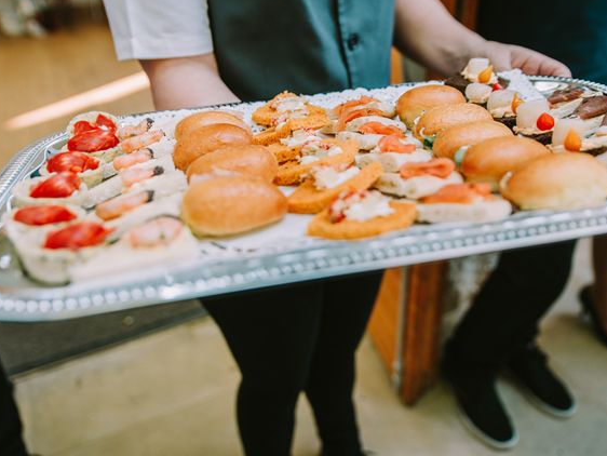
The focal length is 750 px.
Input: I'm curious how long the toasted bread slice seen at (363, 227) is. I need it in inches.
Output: Maybe 3.0 inches.
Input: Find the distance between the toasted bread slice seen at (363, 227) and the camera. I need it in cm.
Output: I'd say 51.9 centimeters.
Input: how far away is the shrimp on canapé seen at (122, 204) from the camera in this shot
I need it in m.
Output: Around 0.547 meters.
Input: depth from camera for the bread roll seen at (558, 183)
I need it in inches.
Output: Somewhere near 21.1 inches.
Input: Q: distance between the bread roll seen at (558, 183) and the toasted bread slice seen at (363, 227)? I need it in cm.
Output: My estimate is 14.5 centimeters.
